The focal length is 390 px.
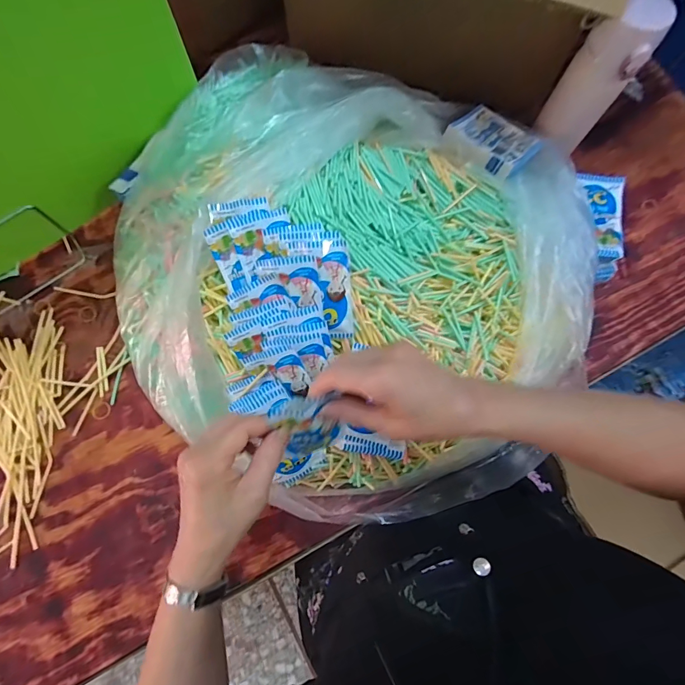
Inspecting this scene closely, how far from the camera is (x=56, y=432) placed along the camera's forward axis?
1.570ft

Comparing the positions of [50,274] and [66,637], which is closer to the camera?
[66,637]

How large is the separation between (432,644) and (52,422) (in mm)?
497

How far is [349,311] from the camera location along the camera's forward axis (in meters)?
0.43

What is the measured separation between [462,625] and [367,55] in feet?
2.35

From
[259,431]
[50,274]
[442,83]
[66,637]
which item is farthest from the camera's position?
[442,83]

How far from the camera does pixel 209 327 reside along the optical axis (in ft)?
1.44

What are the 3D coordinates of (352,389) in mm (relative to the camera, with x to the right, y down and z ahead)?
(7, 34, 281)

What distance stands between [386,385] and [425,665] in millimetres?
160

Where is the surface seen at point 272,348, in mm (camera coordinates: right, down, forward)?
(-74, 7, 414)

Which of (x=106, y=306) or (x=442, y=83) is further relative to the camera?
(x=442, y=83)

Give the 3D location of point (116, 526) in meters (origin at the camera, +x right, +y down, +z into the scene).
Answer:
(-0.274, 0.223, 0.458)

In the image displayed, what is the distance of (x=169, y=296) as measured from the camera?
1.321ft

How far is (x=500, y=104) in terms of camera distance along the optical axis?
0.62 m

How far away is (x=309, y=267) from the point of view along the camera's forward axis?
1.329 feet

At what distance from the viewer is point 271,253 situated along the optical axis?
1.383 ft

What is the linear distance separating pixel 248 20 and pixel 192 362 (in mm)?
598

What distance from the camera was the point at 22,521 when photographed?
1.483 feet

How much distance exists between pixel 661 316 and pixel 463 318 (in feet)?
0.94

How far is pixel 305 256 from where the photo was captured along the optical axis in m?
0.41

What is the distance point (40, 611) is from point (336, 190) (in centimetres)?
60.1

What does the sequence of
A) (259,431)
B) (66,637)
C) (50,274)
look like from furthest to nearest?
(50,274), (66,637), (259,431)
